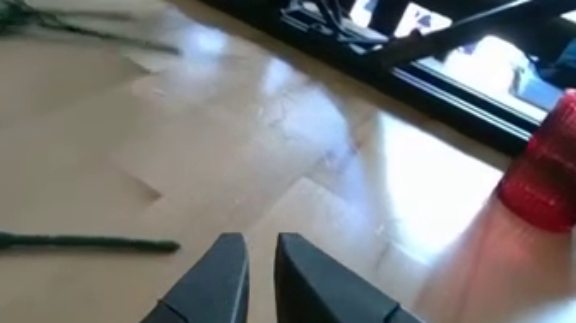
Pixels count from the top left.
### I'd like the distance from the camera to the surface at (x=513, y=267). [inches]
14.9 in

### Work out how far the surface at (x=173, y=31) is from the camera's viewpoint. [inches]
19.4 in

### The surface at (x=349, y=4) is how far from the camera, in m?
0.924 m

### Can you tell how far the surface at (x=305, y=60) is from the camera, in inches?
21.7 in

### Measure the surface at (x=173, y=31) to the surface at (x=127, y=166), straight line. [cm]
22.3 cm

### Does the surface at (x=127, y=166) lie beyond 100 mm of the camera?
yes

